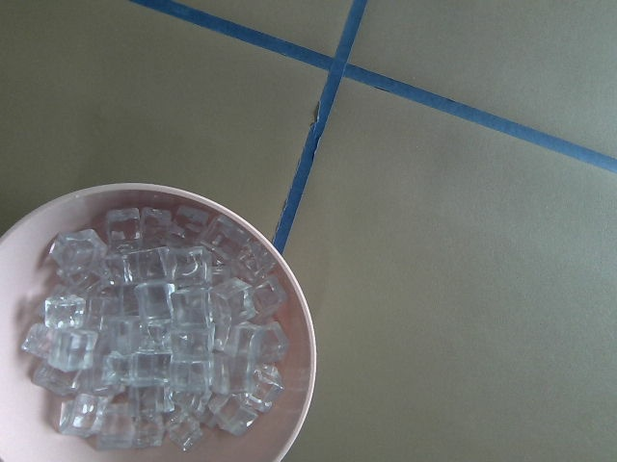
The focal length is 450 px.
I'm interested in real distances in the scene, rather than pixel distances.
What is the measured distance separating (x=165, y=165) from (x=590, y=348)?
37.2cm

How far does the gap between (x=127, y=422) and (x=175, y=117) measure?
0.719 feet

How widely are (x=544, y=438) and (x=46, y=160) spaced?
457 mm

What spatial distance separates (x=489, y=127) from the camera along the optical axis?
0.34m

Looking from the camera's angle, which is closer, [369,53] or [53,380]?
[53,380]

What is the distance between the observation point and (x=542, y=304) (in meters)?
0.36

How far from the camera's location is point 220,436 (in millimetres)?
310

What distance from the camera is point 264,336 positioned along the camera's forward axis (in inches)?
11.92

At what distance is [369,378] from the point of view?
36.2 cm

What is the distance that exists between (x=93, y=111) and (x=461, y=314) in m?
0.33

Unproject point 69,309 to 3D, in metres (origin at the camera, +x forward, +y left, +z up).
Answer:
(0.286, 0.154, -0.051)

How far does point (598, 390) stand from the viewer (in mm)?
370

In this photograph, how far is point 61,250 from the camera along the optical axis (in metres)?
0.28

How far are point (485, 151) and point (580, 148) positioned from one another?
76 millimetres

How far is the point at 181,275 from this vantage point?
0.941 ft

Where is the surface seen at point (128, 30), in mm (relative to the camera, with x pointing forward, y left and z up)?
(327, 133, 147)

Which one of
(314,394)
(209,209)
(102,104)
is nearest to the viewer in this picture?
(209,209)

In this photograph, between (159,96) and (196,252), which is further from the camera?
(159,96)

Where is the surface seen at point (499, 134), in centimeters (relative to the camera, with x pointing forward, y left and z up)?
(34.4, -14.7, 7.4)

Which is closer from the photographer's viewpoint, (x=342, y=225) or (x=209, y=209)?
(x=209, y=209)

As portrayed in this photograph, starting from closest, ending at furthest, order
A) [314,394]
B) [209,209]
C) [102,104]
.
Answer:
[209,209] < [102,104] < [314,394]

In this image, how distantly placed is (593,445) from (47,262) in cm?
45.0

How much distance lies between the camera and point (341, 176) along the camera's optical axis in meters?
0.34
